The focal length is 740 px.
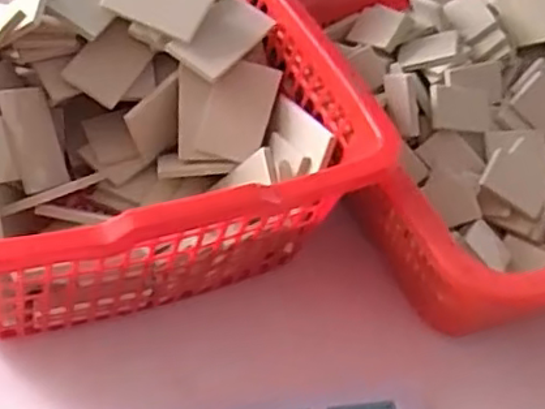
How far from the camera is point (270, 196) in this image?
47.8cm

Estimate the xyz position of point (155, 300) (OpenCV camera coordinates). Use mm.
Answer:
(-92, 75, 581)

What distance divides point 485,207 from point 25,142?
391mm

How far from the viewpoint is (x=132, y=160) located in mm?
672

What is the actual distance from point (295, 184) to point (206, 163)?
0.525 feet

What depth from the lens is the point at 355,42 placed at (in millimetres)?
721

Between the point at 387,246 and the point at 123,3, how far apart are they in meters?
0.309

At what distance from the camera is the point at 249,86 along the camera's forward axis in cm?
65.1

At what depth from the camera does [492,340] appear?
640 millimetres

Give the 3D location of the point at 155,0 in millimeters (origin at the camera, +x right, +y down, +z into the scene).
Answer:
(-104, -181, 641)

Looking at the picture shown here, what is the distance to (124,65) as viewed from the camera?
0.646 metres

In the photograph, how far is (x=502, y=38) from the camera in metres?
0.676

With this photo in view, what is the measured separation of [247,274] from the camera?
0.622 metres

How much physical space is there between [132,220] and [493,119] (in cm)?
37.7

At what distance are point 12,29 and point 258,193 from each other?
0.274 m

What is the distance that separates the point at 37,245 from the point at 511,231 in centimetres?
40.6

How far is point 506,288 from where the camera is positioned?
521 millimetres

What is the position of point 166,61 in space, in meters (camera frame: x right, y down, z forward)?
(-0.095, -0.128, 0.652)
